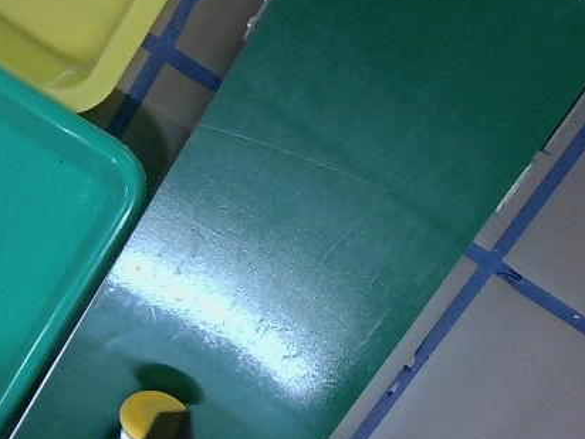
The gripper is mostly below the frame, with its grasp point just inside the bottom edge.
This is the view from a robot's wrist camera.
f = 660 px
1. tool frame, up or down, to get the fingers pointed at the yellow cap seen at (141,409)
down
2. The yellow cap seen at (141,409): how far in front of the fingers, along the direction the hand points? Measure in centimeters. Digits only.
18.3
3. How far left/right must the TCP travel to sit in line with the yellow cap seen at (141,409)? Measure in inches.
left by 4.7
